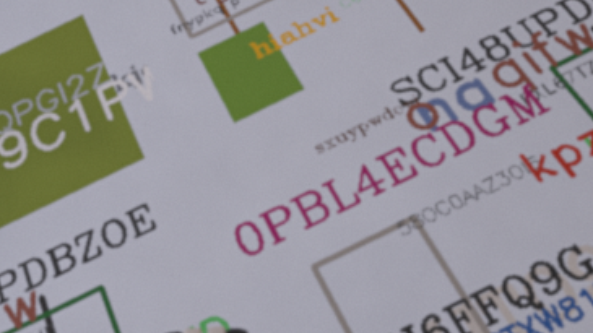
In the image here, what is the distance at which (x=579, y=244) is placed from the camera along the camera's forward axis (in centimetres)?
14.9

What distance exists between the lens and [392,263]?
151mm

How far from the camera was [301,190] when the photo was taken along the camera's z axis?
0.529ft

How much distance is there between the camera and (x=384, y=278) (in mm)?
150

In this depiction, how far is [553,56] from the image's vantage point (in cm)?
16.9

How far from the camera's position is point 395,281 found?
0.491ft

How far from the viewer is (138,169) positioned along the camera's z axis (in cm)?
16.8

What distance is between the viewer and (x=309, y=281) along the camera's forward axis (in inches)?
5.97

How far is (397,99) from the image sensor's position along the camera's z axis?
0.169m
